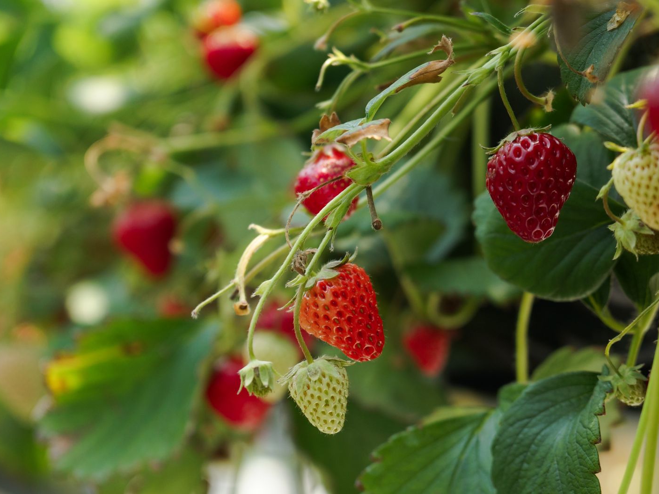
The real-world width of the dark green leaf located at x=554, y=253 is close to 0.050 m.
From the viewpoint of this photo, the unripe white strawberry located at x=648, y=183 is 0.315 m away.
